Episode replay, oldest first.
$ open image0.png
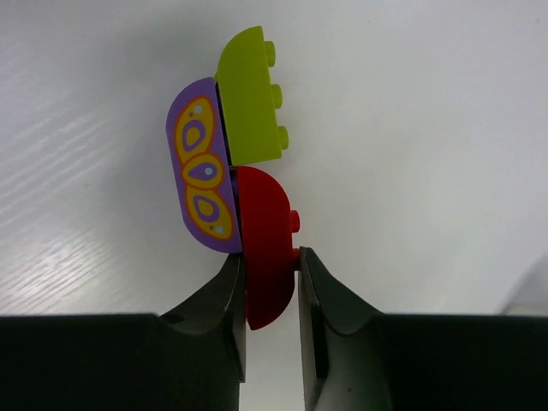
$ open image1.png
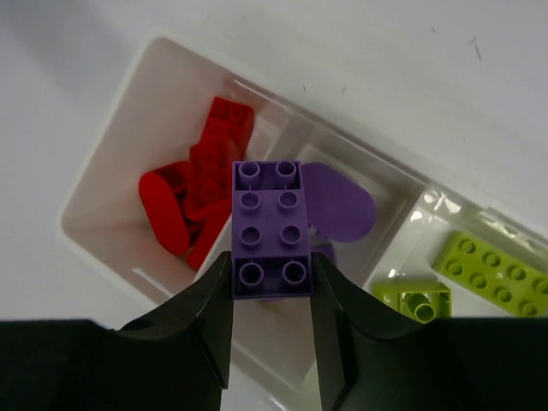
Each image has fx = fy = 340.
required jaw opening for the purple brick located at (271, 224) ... 3.1 cm
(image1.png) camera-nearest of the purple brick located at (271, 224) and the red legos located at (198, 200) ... the purple brick
